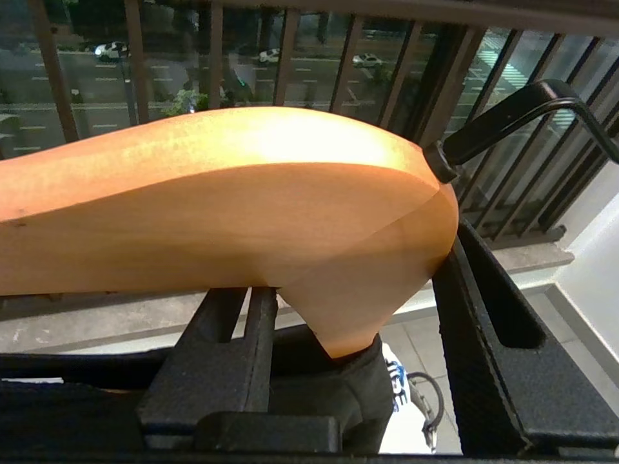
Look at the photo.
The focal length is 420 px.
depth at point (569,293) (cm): 171.3
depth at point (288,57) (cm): 80.8
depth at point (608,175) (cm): 140.8
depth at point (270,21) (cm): 75.4
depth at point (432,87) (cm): 96.9
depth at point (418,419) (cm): 98.9
